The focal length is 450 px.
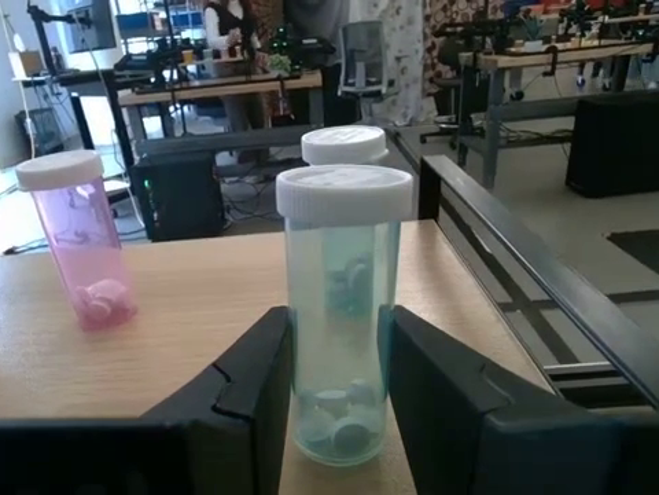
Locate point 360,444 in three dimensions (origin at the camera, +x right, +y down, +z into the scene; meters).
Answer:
(0.007, 0.046, 0.103)

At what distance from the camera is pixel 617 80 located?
339.1 centimetres

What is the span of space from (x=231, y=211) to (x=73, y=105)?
4.852ft

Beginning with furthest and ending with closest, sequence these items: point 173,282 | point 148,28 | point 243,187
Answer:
point 148,28, point 243,187, point 173,282

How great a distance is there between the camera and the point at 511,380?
70 millimetres

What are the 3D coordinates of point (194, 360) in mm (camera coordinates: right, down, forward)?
(-45, 38, 146)

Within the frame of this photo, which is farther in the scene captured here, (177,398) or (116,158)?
(116,158)

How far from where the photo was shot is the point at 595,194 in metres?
2.825

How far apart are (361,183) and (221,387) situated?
4.5 centimetres

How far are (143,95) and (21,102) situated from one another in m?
2.735

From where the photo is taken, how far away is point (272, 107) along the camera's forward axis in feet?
9.800

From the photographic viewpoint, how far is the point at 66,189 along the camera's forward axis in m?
0.137

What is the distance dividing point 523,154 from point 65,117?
4600 millimetres

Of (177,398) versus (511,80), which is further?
(511,80)

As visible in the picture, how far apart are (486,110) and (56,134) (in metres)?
4.369

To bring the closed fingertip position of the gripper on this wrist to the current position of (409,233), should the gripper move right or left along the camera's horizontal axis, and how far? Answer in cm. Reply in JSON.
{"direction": "right", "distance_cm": 3.6}

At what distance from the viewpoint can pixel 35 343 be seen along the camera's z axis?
15.7cm

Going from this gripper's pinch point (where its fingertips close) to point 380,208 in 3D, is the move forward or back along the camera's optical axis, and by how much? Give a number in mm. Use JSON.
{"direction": "back", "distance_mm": 25}

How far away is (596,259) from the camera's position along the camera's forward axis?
216.8 centimetres

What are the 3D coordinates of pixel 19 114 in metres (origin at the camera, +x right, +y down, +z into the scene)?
(-3.135, -1.342, 4.259)

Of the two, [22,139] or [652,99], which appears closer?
[652,99]

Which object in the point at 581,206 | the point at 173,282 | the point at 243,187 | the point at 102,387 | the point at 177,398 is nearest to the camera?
the point at 177,398

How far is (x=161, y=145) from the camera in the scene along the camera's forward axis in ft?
8.789

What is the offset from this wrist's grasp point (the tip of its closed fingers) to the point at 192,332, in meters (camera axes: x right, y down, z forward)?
(-0.054, 0.013, 0.052)

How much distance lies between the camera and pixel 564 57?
9.451ft

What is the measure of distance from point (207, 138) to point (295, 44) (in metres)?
0.806

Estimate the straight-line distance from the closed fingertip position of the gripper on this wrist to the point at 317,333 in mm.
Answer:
15
